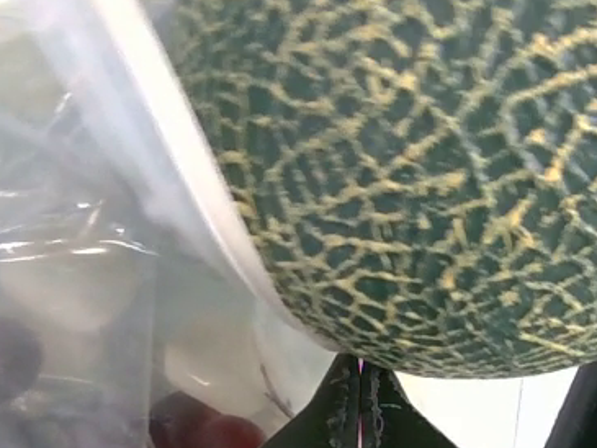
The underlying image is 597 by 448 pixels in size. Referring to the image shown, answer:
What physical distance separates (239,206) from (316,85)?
0.023 metres

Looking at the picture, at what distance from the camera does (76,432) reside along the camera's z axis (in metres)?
0.165

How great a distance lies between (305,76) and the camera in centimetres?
8.5

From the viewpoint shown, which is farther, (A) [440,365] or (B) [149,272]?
(B) [149,272]

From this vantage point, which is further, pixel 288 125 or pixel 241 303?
pixel 241 303

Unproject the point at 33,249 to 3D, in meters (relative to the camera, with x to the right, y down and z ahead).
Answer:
(-0.065, 0.007, 0.166)

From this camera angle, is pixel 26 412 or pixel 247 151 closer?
pixel 247 151

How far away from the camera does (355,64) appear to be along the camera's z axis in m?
0.081

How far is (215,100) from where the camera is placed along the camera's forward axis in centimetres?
9.6

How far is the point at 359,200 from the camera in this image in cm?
8.5

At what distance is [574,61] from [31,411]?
5.82 inches

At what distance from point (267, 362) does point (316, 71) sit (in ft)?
0.391

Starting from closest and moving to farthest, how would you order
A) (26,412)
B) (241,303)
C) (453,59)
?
(453,59) < (26,412) < (241,303)

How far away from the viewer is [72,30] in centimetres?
16.4

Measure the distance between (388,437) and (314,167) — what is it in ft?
0.132

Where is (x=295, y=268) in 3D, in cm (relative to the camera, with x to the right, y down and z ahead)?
(0.0, 0.7, 9.6)

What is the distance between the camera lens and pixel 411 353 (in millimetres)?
100

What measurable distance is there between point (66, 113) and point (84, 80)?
0.034 feet

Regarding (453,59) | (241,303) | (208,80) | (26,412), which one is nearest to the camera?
(453,59)

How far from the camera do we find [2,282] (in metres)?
0.163

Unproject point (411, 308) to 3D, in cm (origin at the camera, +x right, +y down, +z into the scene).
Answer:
(1.6, 1.2, 9.1)

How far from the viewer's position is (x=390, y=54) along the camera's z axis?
7.8cm

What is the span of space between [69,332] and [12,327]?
13mm
